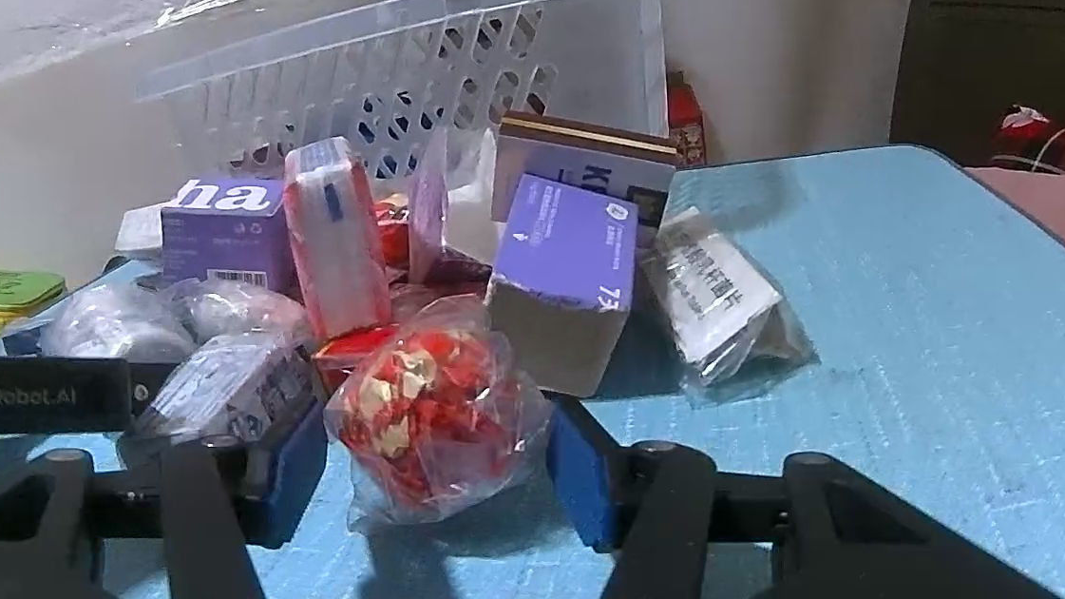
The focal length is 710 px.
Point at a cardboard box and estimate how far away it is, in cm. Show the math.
Location: (563, 273)
Edges: (493, 269), (629, 306)
Size in the image = √((629 - 493)² + (306 - 269)²) = 141 px
Real size ≈ 3.7 cm
Distance from the camera = focal length × real size / size in the image = 710 × 3.7 / 141 = 18.6 cm
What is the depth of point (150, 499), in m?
0.085
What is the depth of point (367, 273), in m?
0.222
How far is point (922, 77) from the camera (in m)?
0.987
